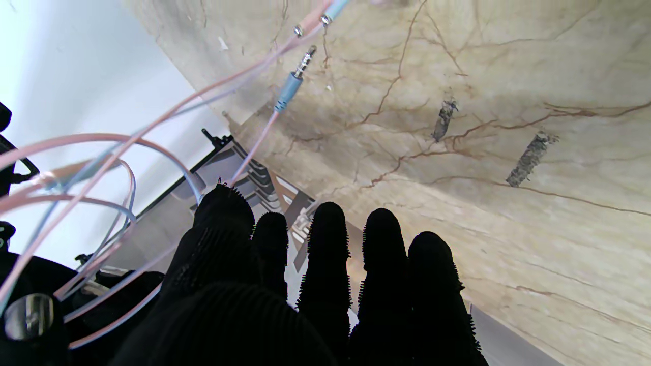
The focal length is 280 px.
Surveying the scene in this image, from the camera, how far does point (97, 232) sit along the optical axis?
1.414 m

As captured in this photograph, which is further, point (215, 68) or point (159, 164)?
point (159, 164)

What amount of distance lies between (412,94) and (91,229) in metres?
1.725

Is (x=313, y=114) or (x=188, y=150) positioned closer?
(x=313, y=114)

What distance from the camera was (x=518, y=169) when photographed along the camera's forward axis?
169 mm

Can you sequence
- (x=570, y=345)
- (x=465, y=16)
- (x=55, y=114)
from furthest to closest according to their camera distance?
1. (x=55, y=114)
2. (x=570, y=345)
3. (x=465, y=16)

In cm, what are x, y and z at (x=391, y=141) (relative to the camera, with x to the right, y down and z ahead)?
(6.5, -4.5, 24.7)

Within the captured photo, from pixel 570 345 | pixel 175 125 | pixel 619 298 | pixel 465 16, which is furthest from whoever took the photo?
pixel 175 125

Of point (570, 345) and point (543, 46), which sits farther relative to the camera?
point (570, 345)

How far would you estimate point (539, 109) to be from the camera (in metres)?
0.133

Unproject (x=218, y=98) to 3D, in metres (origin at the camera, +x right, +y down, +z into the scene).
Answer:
(-0.222, -0.212, 0.625)

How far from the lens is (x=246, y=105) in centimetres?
50.9

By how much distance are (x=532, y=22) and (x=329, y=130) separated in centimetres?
22.9

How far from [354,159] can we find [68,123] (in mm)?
1426

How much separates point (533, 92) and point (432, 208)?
167mm

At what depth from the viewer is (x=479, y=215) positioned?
0.233 m

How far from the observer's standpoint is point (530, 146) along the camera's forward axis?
15.1 centimetres

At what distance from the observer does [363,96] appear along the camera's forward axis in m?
0.228

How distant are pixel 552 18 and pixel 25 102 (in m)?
1.593

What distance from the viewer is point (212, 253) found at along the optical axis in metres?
0.072

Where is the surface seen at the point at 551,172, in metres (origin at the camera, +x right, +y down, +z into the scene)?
(0.130, -0.011, 0.153)

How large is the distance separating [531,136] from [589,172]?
3.1 cm

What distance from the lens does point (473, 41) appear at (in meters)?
0.132
